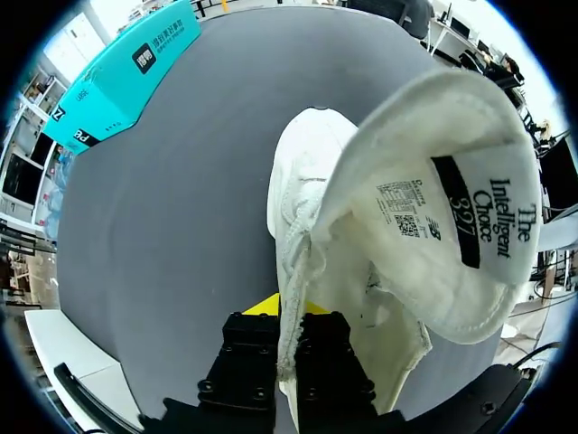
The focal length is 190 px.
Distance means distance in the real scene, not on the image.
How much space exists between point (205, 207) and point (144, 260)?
0.105 metres

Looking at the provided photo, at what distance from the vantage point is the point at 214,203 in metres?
0.187

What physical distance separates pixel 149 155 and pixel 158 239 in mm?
126

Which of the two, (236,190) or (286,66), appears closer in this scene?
(236,190)

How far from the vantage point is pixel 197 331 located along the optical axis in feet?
0.527

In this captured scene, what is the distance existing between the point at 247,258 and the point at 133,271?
15.7 cm

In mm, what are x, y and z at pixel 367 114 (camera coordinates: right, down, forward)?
(103, -139, 203)

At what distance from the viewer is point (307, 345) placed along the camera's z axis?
0.067 m

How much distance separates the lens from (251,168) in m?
0.192

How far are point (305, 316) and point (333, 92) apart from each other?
26.2 centimetres

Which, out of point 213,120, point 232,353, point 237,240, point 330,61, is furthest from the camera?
point 330,61

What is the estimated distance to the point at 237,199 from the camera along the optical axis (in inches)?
7.34

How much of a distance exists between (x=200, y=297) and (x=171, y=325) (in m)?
0.057

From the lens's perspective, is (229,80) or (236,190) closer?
(236,190)

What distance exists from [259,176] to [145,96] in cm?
30.6

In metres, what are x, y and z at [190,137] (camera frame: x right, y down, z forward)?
(-0.125, -0.108, 0.206)

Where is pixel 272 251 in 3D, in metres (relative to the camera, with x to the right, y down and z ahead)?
(-0.014, 0.028, 0.175)

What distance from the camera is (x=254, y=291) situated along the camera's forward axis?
0.168 m

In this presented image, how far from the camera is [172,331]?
16.0 cm

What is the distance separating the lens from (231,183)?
190mm

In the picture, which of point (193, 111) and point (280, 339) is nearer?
point (280, 339)

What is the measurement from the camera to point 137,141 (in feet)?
0.702

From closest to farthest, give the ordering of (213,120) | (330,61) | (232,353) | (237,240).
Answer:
(232,353) < (237,240) < (213,120) < (330,61)
